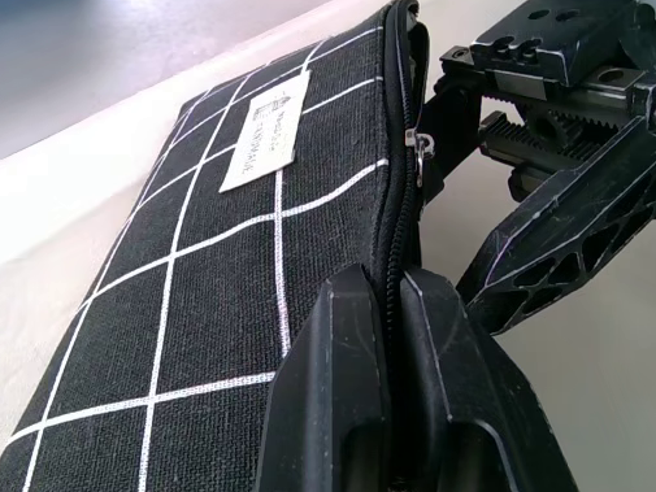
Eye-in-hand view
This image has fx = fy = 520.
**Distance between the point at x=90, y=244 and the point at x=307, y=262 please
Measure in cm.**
13.5

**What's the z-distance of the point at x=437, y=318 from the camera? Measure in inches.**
2.9

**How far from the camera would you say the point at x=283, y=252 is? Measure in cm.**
12.9

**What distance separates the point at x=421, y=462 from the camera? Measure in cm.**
6.6

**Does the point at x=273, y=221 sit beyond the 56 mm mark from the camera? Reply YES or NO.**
YES

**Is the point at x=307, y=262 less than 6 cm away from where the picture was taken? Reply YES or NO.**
NO

